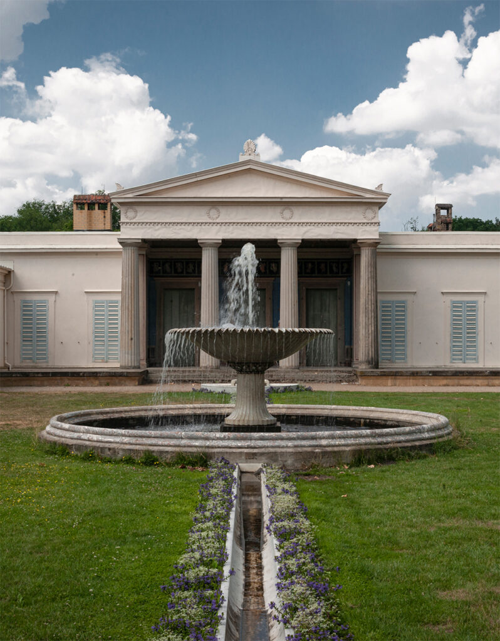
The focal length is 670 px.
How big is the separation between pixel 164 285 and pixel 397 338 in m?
8.97

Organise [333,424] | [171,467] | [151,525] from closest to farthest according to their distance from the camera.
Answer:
[151,525] < [171,467] < [333,424]

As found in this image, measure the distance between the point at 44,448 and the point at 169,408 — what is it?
9.98 feet

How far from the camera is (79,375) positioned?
20297 millimetres

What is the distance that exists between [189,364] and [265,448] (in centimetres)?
1797

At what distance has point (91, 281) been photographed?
24.3 metres

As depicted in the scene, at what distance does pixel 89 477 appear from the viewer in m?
6.87

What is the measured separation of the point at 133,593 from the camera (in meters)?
3.95

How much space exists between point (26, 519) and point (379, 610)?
3.02 m

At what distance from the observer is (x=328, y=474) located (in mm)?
7211

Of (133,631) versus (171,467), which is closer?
(133,631)

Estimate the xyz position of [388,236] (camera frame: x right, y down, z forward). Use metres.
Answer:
(5.06, -3.05, 24.42)

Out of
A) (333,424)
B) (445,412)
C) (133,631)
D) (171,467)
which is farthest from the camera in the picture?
(445,412)

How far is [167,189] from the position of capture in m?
21.9

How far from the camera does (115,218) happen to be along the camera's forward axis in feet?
165

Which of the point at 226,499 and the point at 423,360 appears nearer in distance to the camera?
the point at 226,499

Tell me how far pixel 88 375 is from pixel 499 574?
1732cm

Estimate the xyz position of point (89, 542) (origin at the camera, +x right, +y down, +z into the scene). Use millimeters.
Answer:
(-1151, 1598, 4820)

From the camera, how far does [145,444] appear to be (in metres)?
7.74

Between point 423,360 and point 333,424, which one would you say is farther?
point 423,360

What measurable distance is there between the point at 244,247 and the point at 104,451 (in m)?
14.8

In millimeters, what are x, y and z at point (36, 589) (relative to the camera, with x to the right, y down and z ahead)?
(-1265, 1600, 3975)

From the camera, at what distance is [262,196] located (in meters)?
21.8
